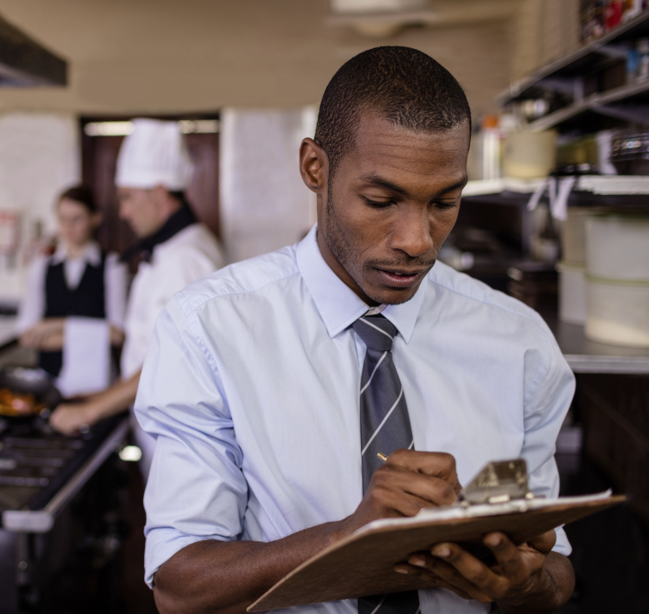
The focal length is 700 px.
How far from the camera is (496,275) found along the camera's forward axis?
109 inches

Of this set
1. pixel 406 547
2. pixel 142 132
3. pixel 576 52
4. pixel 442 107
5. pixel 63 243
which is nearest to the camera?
pixel 406 547

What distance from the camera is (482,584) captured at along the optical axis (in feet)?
2.75

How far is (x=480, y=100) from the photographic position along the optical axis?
5234 millimetres

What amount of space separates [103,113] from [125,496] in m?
3.09

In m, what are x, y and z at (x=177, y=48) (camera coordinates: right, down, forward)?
(-1.11, -1.95, 5.25)

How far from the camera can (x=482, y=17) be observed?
5.20 meters

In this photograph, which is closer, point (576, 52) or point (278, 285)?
point (278, 285)

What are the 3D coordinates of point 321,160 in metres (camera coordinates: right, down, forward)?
(-0.01, -0.24, 1.13)

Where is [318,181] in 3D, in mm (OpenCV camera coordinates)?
(-10, -207, 1153)

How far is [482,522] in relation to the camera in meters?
0.73

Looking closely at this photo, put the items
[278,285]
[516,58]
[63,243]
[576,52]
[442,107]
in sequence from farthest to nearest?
[516,58] > [63,243] > [576,52] > [278,285] > [442,107]

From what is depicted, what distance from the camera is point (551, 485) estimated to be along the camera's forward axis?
118 centimetres

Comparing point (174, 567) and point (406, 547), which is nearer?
point (406, 547)

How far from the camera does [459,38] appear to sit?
522 cm

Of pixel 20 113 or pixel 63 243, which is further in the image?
pixel 20 113

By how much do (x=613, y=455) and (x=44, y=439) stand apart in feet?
6.49

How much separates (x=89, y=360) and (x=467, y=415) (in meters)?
2.35

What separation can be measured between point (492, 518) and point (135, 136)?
8.37 ft

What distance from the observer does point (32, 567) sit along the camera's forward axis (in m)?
2.04

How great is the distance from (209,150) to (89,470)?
3.58 metres

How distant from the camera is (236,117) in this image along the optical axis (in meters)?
5.20

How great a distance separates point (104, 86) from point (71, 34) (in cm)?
45
